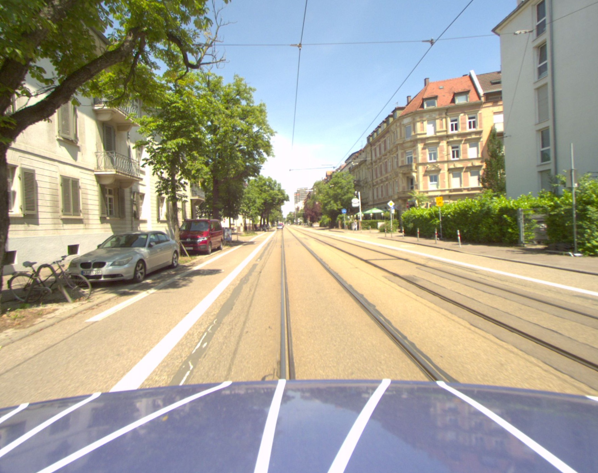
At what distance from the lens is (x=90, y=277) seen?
7.64 meters

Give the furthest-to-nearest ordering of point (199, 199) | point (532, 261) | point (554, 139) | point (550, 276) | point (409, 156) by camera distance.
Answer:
point (409, 156)
point (199, 199)
point (554, 139)
point (532, 261)
point (550, 276)

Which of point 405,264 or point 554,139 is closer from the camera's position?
point 405,264

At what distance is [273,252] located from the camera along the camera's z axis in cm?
1733

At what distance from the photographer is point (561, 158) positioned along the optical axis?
62.8 feet

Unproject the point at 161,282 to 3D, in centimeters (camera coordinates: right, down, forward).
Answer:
(-438, 145, 955)

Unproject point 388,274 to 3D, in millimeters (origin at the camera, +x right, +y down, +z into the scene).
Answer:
(2672, 1153, 9619)

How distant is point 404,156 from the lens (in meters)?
43.4

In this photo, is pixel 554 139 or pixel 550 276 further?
pixel 554 139

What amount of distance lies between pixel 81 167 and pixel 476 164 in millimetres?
41728

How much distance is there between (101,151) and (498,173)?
37.4 metres

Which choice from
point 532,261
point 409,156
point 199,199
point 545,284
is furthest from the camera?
point 409,156

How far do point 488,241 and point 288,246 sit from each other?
1195 cm

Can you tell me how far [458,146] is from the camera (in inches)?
1590

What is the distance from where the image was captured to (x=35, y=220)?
10.9 meters

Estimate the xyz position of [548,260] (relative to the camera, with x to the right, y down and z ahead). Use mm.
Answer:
(9172, 878, 12034)

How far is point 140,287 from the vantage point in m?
8.61

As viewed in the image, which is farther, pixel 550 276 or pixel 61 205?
pixel 61 205

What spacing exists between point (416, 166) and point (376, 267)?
115ft

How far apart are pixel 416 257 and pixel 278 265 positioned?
6102 millimetres

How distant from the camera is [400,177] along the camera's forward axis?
44.1 meters

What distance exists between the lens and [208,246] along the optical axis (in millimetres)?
16462

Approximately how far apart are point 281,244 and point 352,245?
5870 millimetres
